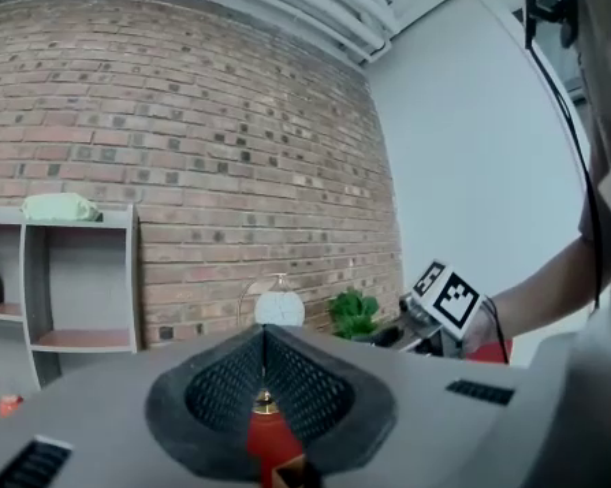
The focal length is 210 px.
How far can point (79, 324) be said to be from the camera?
0.33m

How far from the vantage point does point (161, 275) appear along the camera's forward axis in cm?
49.8

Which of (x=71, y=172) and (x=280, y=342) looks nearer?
(x=280, y=342)

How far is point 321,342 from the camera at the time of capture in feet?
0.31

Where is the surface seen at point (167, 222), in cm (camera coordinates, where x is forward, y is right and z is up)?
(51.3, -40.0, 5.9)

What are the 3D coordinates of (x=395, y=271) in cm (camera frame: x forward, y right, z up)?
(129.0, 56.3, -17.3)

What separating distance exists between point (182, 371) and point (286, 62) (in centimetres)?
130.2

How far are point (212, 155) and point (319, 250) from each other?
56.6 cm

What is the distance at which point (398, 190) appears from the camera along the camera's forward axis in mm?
1360

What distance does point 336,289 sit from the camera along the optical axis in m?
0.94

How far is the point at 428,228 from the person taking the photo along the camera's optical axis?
122.6 centimetres

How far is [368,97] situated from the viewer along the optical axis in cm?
135.5

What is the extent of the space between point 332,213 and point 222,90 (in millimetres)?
713

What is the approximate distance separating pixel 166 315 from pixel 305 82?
4.098ft

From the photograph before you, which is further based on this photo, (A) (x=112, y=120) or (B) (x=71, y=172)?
(A) (x=112, y=120)

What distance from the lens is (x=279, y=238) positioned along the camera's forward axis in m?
0.76

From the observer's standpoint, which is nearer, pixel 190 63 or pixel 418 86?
pixel 190 63

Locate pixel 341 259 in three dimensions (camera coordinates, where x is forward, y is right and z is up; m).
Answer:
(0.968, 0.163, -0.069)

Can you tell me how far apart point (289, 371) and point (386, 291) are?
123.7 cm

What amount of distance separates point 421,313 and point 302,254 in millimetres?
592

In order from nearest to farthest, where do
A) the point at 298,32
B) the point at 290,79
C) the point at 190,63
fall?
the point at 190,63, the point at 290,79, the point at 298,32

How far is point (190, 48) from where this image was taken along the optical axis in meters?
0.55

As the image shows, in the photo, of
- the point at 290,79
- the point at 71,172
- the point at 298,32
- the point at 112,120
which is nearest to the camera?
the point at 71,172
